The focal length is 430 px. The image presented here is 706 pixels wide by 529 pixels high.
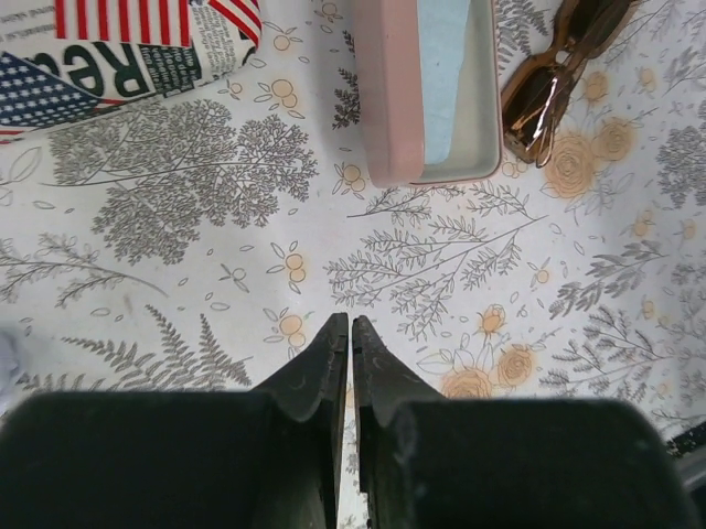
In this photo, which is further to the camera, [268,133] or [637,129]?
[637,129]

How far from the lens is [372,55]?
0.620 ft

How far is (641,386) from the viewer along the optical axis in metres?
0.327

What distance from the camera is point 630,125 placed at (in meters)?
0.300

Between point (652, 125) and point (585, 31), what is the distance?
88mm

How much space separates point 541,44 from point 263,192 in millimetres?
203

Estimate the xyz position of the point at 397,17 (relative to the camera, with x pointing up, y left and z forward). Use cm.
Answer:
(9.8, -1.7, 16.5)

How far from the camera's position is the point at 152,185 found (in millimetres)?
223

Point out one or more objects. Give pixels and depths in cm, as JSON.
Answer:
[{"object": "brown sunglasses", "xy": [541, 94], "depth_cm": 26.7}]

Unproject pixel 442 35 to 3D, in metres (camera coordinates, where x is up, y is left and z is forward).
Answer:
(0.140, -0.053, 0.257)

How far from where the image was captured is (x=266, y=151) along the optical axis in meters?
0.237

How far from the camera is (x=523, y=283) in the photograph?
0.950ft

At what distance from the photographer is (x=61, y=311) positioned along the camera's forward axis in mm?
218

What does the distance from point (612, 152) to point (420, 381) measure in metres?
0.286

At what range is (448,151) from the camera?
0.260m

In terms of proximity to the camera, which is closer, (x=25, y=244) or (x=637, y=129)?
(x=25, y=244)

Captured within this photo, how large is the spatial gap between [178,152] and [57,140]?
0.056 m

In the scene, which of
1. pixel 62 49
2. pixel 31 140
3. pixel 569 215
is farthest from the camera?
pixel 569 215
